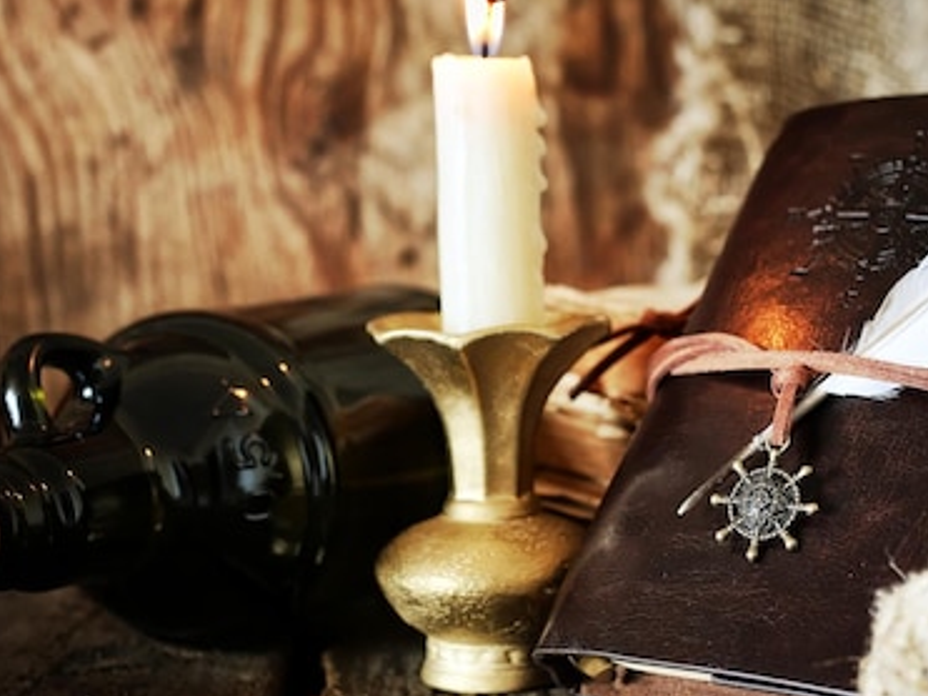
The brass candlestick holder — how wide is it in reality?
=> 51 millimetres
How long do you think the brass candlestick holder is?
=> 106 millimetres
